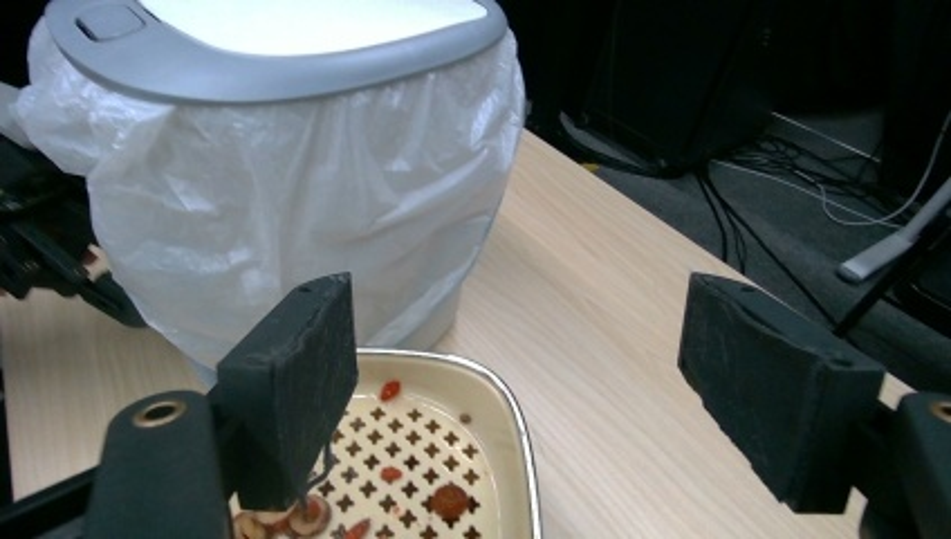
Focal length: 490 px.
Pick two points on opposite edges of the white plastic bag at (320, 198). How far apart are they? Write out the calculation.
Real span ≈ 19.1 cm
Edge pixels: (90, 192), (498, 203)
Apparent span = √((498 − 90)² + (203 − 192)²) = 408 px
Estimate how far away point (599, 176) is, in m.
1.822
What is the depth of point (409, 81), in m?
0.214
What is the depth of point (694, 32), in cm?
149.5
